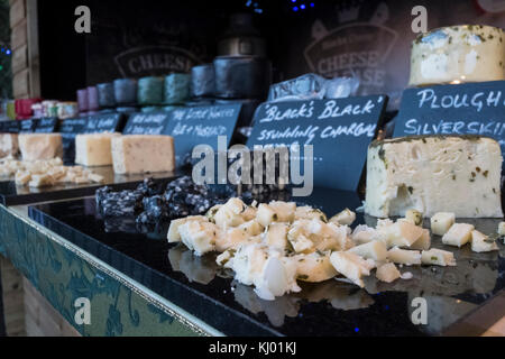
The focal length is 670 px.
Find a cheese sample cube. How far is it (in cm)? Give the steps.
Position in the image: (143, 154)
Edge pixels: (112, 154), (174, 154)
Apparent span = 174 - 112 = 62 px
Actual span ≈ 10.0 cm
Depth = focal length * actual span / apparent span = 670 * 10.0 / 62 = 108.1 cm
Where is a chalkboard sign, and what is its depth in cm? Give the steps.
Position in the image: (323, 134)
Edge pixels: (254, 125), (370, 141)
Apparent span = sqrt((370 - 254)^2 + (141 - 125)^2) = 117 px
Actual span ≈ 16.0 cm
Depth = focal length * actual span / apparent span = 670 * 16.0 / 117 = 91.6 cm
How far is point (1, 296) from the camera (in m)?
1.225
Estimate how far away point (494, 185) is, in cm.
74.4
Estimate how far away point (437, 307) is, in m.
0.578
